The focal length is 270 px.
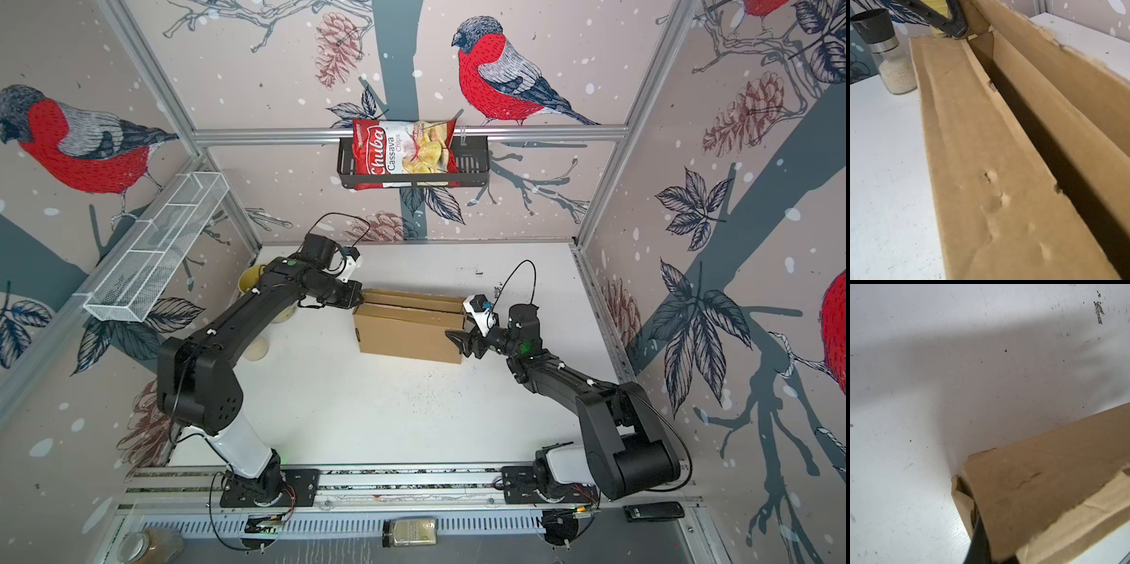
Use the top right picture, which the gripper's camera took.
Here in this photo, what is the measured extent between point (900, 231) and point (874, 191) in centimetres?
8.6

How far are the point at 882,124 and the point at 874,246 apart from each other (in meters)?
0.237

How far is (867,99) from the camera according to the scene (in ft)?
1.987

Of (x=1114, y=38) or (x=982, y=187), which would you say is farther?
(x=1114, y=38)

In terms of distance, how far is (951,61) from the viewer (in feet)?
0.760

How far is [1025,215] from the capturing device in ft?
0.322

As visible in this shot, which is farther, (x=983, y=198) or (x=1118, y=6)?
(x=1118, y=6)

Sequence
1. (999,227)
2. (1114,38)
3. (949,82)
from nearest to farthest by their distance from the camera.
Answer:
(999,227) → (949,82) → (1114,38)

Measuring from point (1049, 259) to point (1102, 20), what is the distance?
0.676 m

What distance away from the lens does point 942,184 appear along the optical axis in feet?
0.388

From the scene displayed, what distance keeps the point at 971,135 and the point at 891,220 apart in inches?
9.56

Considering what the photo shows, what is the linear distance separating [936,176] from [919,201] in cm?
24.5

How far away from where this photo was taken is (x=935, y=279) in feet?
0.893

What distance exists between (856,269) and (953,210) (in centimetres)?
25.4

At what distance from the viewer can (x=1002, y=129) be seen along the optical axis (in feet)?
0.466

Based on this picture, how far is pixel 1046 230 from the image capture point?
0.090m

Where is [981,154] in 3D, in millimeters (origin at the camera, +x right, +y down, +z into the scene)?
(-3, 6, 131)

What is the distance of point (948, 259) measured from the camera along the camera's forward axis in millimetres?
93

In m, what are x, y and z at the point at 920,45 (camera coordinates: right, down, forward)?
(-0.057, -0.078, 0.267)

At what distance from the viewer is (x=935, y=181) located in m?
0.121

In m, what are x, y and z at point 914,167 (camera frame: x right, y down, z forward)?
(-0.096, 0.036, 0.407)

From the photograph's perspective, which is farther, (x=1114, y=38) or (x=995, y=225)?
(x=1114, y=38)

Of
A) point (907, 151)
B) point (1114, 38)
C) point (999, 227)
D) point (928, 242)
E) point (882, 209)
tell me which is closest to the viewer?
point (999, 227)
